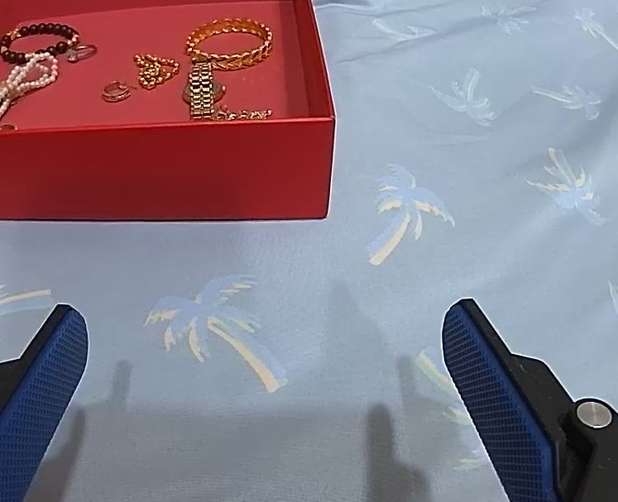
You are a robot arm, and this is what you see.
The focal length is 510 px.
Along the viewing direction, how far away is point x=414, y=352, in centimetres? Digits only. 16.9
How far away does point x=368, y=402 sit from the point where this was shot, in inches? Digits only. 6.1
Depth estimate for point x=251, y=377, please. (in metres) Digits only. 0.161
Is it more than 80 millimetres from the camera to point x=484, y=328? Yes
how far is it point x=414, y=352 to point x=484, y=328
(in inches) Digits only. 2.7
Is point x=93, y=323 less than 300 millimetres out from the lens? Yes
